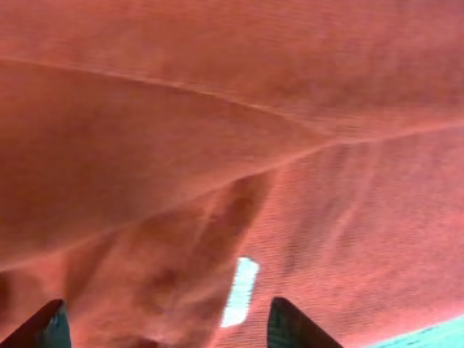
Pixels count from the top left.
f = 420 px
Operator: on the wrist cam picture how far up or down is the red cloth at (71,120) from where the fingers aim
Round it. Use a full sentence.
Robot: In the wrist camera image, the vertical offset of the red cloth from the gripper's pointing line is 4 centimetres up.
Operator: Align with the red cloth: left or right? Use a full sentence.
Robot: Relative to the gripper, the red cloth is on the left.
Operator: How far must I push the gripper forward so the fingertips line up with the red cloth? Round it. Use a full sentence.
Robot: Counting only the direction the gripper points, the red cloth is ahead of the jaw tips by 2 centimetres.
